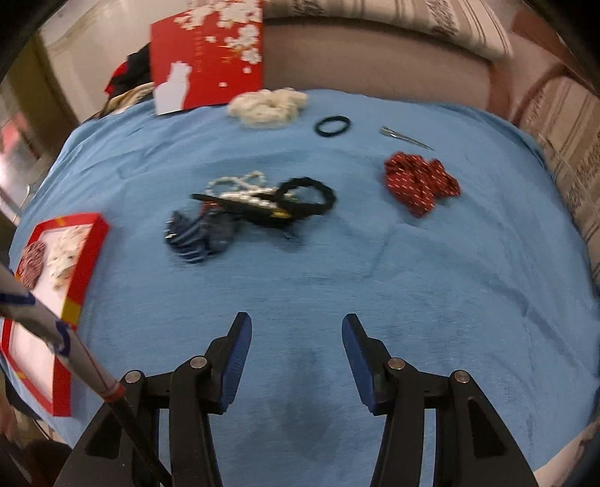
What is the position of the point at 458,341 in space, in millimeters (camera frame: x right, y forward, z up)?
(135, 149, -69)

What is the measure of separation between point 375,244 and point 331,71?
0.409 meters

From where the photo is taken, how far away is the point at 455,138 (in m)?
0.283

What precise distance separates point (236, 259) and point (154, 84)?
1.439 feet

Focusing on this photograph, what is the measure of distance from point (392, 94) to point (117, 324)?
60.7 cm

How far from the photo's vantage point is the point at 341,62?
339 mm

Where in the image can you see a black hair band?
[333,125]

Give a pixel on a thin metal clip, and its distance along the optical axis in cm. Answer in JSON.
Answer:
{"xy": [402, 136], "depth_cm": 27.5}

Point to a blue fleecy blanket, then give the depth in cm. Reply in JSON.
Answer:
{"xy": [337, 281], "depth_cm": 18.5}

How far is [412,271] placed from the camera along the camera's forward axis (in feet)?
0.602

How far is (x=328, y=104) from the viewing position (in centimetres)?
33.3

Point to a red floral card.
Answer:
[210,49]

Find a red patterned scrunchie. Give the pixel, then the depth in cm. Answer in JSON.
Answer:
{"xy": [419, 182], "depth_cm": 19.8}

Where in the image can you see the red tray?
(80, 262)

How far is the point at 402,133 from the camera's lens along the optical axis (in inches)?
11.20

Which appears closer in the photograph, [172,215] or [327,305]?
[327,305]

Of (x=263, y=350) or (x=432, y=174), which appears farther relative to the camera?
(x=432, y=174)

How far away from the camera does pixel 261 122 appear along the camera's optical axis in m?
0.289

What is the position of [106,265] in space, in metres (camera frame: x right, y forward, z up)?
(-0.221, 0.202, -0.008)

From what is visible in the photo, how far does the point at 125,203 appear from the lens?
0.786ft

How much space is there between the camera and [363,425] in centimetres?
12.8

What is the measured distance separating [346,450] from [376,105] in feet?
1.604

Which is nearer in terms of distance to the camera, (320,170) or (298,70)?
(320,170)
